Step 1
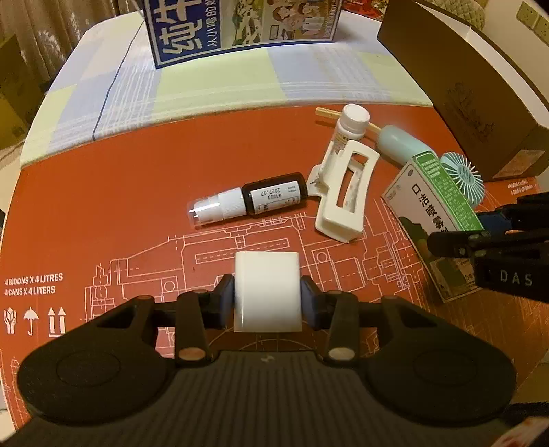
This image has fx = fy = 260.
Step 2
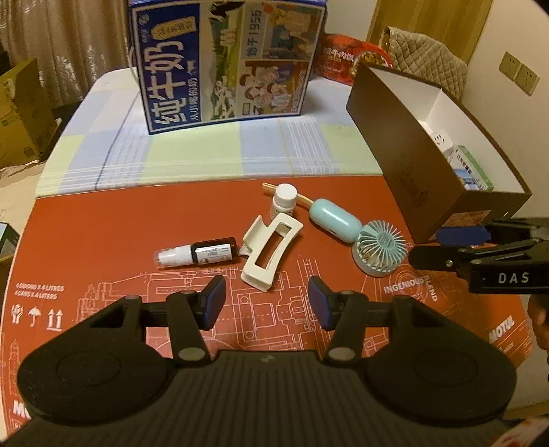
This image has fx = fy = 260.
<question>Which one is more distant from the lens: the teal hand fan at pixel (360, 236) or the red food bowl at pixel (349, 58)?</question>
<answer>The red food bowl</answer>
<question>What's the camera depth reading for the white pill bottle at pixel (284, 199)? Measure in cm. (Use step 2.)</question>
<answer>27.7 cm</answer>
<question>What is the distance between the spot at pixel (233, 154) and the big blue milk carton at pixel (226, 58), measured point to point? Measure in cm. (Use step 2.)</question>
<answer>14.7 cm</answer>
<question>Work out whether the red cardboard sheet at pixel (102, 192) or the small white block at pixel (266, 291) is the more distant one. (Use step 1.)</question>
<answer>The red cardboard sheet</answer>
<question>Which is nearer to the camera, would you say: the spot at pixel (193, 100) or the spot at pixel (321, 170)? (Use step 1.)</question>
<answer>The spot at pixel (321, 170)</answer>
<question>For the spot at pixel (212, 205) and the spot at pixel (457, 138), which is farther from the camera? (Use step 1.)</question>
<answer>The spot at pixel (457, 138)</answer>
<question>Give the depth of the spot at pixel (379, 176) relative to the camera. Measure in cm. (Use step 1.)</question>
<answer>22.4 cm</answer>
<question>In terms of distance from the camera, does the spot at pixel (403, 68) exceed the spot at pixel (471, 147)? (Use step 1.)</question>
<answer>Yes</answer>
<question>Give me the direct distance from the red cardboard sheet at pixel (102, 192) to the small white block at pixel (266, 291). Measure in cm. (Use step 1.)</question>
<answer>17.5 cm</answer>
